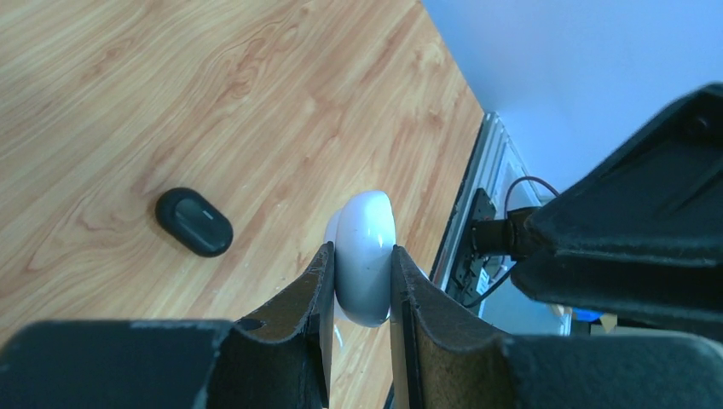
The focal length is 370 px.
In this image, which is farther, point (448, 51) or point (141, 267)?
point (448, 51)

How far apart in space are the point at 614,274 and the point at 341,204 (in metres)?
0.334

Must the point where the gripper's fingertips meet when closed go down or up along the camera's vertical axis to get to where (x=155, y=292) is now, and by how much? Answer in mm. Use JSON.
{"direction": "down", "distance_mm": 49}

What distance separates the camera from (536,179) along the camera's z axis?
646mm

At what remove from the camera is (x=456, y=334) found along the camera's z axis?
0.230 feet

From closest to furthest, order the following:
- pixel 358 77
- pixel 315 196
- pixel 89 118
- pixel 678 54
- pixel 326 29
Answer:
pixel 89 118, pixel 315 196, pixel 326 29, pixel 358 77, pixel 678 54

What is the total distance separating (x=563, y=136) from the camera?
0.777 metres

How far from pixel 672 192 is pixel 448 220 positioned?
503mm

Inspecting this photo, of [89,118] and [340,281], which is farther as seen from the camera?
[89,118]

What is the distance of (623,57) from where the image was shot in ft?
2.019

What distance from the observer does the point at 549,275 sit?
0.428 feet

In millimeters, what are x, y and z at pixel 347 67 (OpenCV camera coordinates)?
(-27, -182, 477)

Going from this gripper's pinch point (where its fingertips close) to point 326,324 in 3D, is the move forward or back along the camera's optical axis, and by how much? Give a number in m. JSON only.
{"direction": "back", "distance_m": 0.040}

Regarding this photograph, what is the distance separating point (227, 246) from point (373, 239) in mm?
218

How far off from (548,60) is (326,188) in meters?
0.508

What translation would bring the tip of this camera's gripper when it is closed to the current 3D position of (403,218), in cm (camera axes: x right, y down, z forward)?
(5.2, -0.3, 37.4)

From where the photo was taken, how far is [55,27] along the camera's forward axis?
26.0cm

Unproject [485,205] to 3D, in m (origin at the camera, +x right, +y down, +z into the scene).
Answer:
(0.219, -0.004, 0.689)

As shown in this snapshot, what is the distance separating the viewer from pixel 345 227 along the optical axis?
0.137 m

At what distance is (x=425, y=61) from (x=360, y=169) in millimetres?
266

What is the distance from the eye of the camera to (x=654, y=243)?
102mm

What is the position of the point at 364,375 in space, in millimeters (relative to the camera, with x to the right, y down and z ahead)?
(-4, 197, 433)

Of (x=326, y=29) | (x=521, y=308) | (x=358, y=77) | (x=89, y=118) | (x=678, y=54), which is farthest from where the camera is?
(x=521, y=308)

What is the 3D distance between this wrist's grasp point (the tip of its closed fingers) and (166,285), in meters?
0.219

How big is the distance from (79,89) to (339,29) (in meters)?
0.308

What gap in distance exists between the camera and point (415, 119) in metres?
0.575

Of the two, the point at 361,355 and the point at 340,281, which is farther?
the point at 361,355
